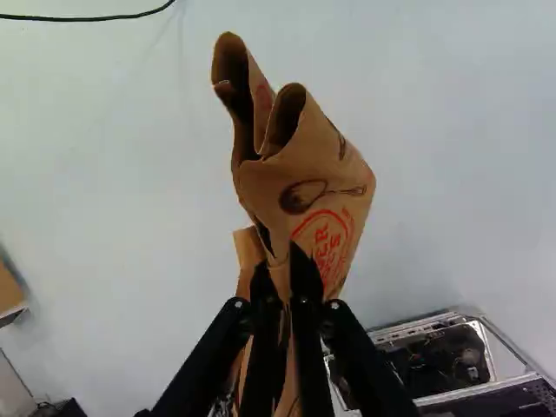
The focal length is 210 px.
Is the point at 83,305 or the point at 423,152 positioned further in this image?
the point at 83,305

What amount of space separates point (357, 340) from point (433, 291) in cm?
80.9

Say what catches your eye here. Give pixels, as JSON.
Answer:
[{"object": "bag", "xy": [303, 173]}]

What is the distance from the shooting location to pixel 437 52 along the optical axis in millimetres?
607

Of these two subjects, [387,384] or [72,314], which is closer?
[387,384]

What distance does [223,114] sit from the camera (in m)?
0.75

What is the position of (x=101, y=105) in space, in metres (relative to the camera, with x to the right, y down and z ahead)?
(-0.755, -0.460, 0.828)

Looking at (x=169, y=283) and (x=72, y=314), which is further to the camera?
(x=72, y=314)

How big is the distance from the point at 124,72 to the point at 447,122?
46.17 inches

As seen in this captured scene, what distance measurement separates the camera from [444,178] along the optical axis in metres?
0.66

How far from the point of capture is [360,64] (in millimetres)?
648

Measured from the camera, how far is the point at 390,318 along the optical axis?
76.3 cm

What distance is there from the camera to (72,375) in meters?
1.16

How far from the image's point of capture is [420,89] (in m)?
0.63

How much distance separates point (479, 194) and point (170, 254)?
1155 mm

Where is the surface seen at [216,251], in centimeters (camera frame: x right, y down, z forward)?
(-27.9, 13.7, 83.9)

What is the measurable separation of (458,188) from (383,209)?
23.4 cm

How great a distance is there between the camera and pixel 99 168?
0.88 meters
